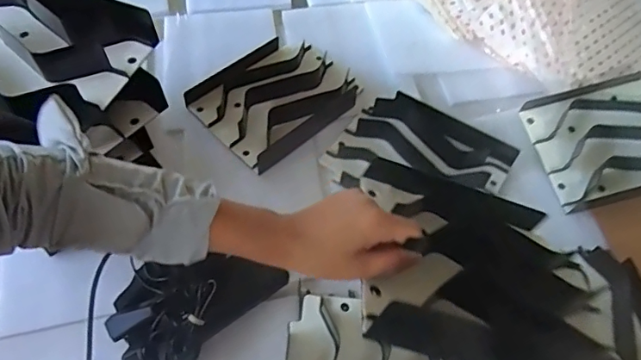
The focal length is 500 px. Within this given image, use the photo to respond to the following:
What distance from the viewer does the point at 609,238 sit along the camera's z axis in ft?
2.409

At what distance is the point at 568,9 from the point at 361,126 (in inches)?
16.13

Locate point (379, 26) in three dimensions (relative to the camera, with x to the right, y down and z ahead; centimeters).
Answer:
(11.0, -28.6, 93.5)

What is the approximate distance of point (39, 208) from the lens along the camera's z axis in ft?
1.095

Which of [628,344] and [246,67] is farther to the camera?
[246,67]

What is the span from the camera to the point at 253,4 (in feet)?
3.244

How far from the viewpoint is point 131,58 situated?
0.608 m

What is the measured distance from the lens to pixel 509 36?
0.872m

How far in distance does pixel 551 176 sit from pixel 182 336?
0.583m

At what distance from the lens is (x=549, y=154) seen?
31.16 inches

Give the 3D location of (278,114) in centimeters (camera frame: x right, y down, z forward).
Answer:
(-6.6, -10.5, 79.9)

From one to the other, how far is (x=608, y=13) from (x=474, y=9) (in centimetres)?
22.9

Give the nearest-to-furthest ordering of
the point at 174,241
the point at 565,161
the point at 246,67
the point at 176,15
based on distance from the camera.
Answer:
the point at 174,241, the point at 565,161, the point at 246,67, the point at 176,15

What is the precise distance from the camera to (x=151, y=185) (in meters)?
0.369

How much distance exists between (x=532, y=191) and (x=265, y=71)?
0.474 meters

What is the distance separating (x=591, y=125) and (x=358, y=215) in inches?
22.11

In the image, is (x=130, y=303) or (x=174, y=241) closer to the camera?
(x=174, y=241)

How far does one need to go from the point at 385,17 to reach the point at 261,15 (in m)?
0.241

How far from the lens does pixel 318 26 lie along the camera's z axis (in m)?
0.945

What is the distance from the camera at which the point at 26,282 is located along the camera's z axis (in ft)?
2.191

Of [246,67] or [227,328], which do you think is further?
[246,67]

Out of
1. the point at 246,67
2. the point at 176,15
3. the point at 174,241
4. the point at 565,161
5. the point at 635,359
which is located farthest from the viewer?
the point at 176,15

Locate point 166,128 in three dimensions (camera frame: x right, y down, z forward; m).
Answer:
(-0.249, -0.083, 0.814)
